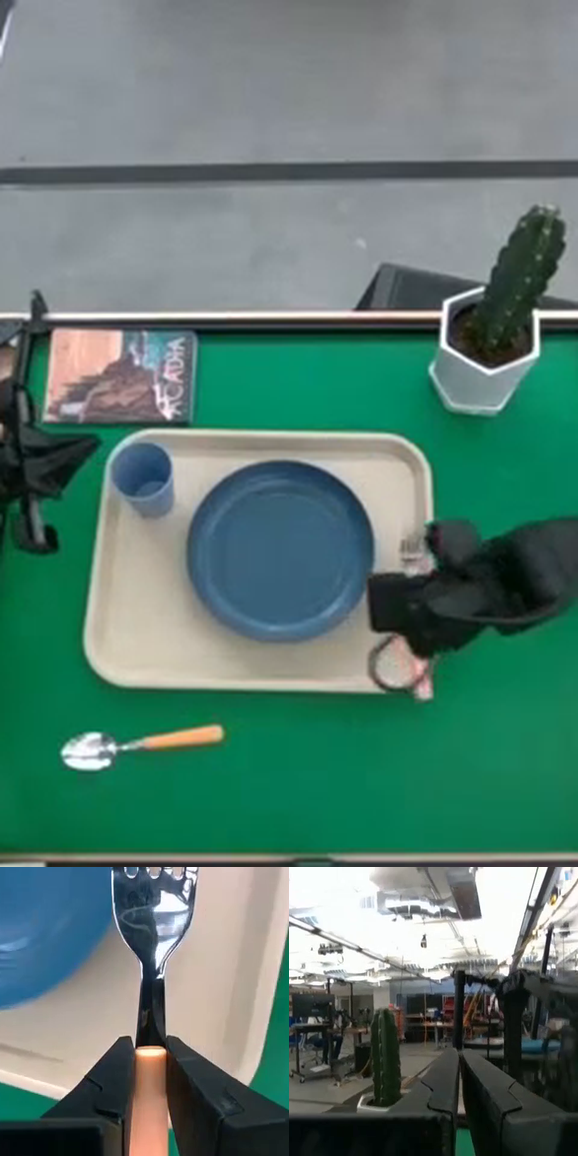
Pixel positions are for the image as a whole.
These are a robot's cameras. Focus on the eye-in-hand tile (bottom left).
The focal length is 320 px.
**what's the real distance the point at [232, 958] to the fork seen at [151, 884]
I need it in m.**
About 0.115 metres

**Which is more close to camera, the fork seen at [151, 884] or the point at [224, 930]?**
The fork seen at [151, 884]

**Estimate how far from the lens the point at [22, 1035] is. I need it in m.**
About 0.256 metres

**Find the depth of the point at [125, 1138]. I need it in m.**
About 0.074 metres

